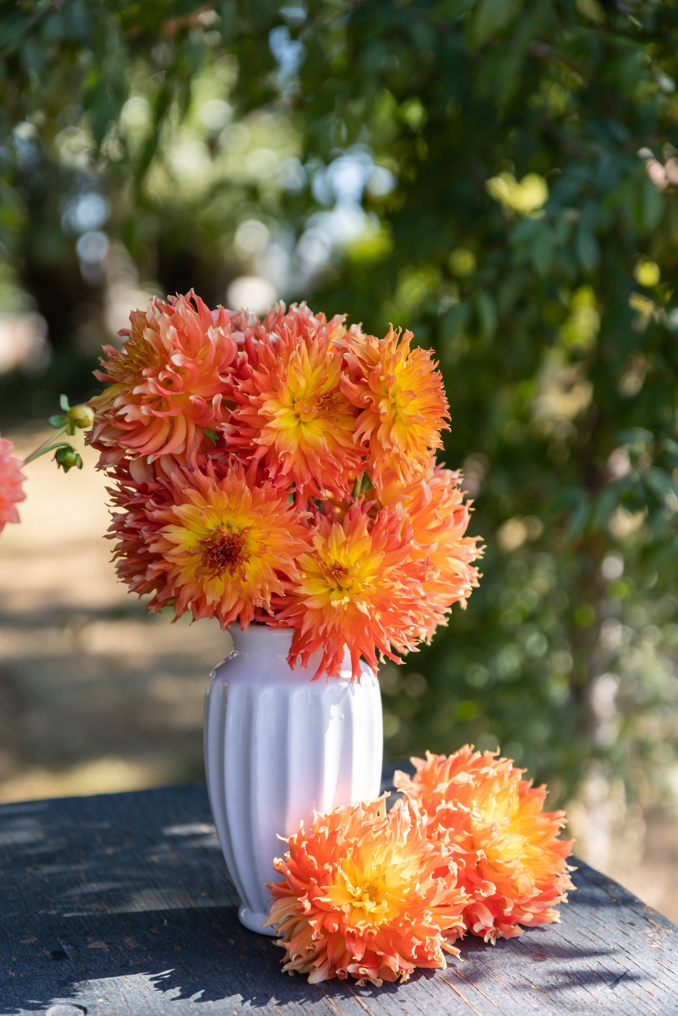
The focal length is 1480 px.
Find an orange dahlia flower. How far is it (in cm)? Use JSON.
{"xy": [365, 897], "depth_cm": 104.9}
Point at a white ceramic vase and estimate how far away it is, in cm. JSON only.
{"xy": [280, 753], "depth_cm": 111.5}
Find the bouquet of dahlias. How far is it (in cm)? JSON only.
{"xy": [284, 477], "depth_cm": 106.1}
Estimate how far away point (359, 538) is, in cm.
105.0
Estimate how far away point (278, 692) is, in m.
1.114
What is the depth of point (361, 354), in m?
1.060
